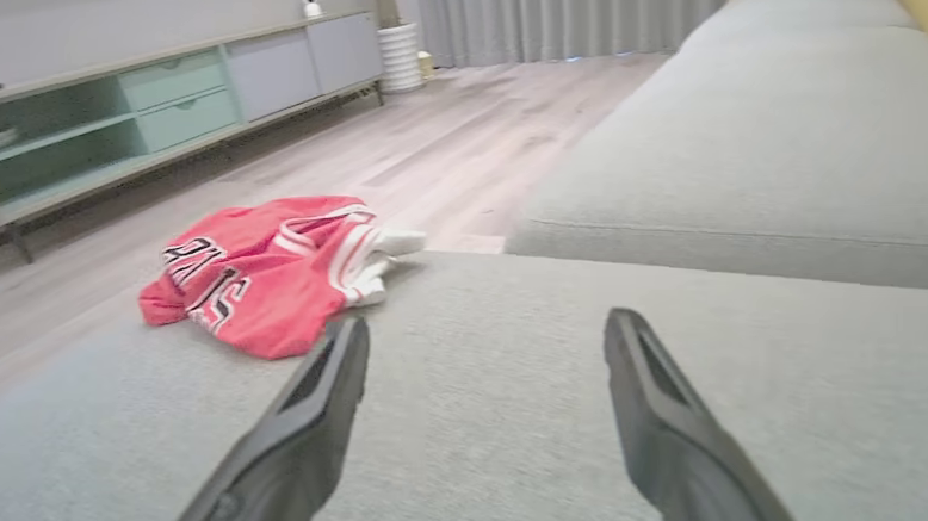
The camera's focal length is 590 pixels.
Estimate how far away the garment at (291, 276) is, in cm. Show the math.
Actual size ≈ 21.7 cm
Edges: (140, 303), (394, 258)
Size in the image = sqrt((394 - 140)^2 + (303 - 258)^2) = 258 px
Depth = focal length * actual size / size in the image = 590 * 21.7 / 258 = 49.6 cm
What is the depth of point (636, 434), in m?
0.09
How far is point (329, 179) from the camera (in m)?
2.12
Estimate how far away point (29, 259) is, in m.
1.81
